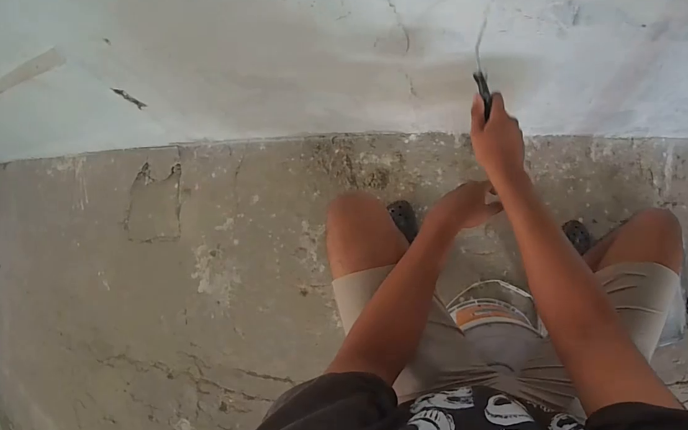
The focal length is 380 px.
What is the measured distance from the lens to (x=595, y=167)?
3.192 feet

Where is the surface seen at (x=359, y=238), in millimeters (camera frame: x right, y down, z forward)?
(22, 33, 546)

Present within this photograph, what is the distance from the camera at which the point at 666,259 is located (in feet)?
1.415

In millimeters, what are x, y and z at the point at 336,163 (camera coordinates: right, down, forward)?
(-25, -158, 1168)

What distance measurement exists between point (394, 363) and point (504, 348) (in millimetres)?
300

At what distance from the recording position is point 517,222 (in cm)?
47.6

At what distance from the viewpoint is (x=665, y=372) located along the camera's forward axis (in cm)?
81.9

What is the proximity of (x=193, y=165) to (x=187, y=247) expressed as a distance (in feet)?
0.955

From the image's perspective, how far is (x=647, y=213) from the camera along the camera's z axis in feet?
1.608

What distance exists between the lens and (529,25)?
21.99 inches

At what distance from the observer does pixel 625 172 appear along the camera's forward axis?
93.6 centimetres

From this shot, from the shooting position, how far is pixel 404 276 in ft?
1.574

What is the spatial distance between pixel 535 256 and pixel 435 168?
676 mm

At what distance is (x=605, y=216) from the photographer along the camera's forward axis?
0.940 meters

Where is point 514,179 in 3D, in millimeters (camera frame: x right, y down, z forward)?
(235, -48, 490)

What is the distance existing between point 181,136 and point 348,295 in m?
1.040

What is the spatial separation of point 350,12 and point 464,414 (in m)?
0.631

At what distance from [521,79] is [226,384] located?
123.3 cm
